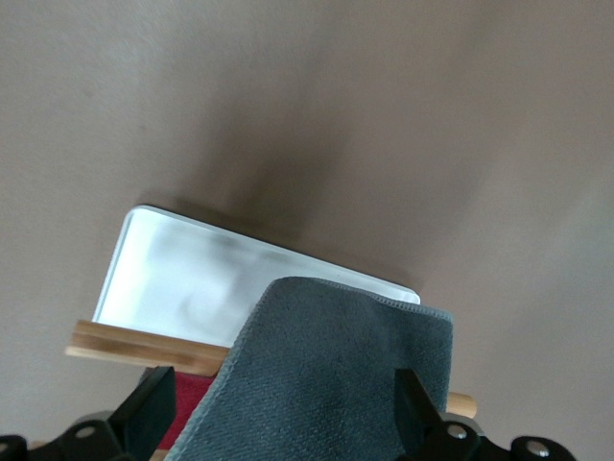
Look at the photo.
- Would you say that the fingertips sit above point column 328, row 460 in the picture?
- yes
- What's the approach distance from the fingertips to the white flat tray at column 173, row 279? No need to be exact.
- about 10 cm
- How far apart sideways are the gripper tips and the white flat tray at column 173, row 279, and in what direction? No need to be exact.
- left 9 cm
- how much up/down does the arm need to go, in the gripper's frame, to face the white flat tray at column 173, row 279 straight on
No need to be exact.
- up 2 cm
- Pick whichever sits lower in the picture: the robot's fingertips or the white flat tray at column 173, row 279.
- the robot's fingertips
